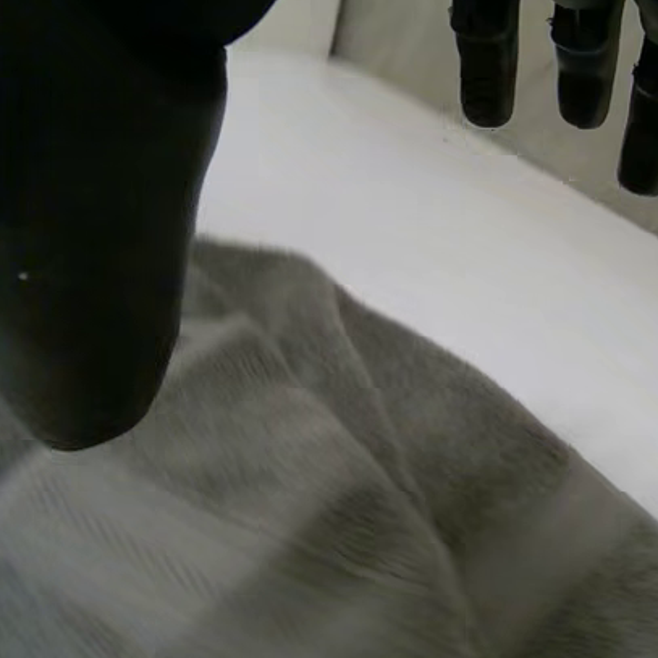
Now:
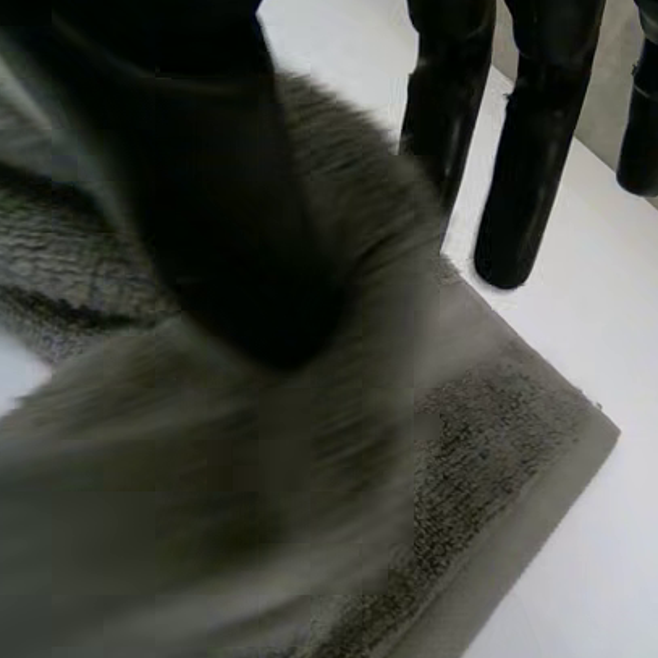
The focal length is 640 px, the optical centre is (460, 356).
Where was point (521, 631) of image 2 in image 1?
out of view
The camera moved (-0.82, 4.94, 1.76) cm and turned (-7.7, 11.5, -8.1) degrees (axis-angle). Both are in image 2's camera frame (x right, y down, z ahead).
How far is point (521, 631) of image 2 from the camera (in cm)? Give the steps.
Same point in image 1: out of view, so can't triangulate
Estimated depth ≈ 29.9 cm
